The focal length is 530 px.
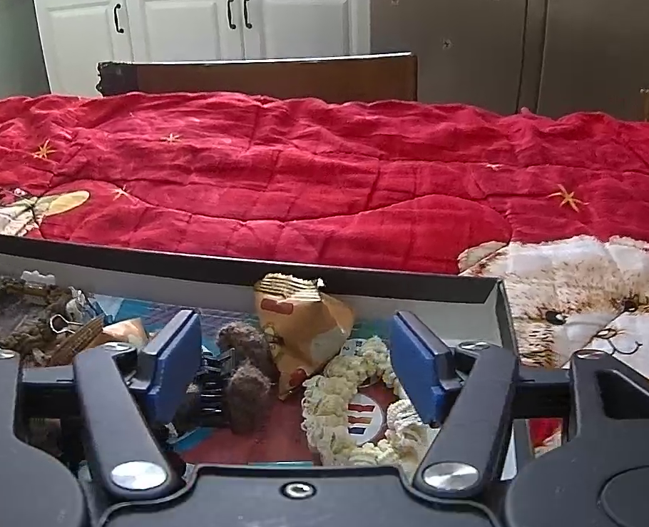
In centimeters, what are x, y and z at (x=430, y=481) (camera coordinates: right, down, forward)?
(1.3, 2.7, 6.0)

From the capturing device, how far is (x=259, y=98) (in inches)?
20.75

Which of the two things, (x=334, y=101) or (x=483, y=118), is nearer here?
(x=483, y=118)

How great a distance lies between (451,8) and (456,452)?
4.313 ft

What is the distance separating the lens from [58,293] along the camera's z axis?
270 millimetres

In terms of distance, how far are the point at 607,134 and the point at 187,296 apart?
1.394 ft

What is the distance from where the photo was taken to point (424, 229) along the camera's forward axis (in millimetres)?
353

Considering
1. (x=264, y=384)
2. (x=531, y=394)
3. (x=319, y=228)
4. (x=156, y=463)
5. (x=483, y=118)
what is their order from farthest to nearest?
(x=483, y=118)
(x=319, y=228)
(x=264, y=384)
(x=531, y=394)
(x=156, y=463)

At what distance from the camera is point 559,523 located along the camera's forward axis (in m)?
0.049

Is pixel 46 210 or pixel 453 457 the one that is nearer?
pixel 453 457

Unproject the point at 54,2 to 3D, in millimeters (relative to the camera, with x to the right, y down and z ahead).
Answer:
(-1053, -991, 1691)

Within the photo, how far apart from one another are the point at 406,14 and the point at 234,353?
120.5cm

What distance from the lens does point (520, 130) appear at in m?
0.467

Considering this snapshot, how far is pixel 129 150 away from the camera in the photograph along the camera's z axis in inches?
17.88

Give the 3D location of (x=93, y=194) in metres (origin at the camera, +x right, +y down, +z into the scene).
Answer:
(-0.188, -0.053, 0.402)

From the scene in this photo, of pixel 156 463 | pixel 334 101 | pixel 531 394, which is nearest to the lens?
pixel 156 463

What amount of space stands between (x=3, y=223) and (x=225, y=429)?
0.274 meters

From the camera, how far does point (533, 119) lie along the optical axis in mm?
493

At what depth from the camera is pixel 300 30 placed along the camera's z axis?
5.320ft

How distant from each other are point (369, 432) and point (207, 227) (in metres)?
0.196

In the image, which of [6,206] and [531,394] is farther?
[6,206]

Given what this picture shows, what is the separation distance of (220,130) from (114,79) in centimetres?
33.2

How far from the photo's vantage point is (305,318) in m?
0.225
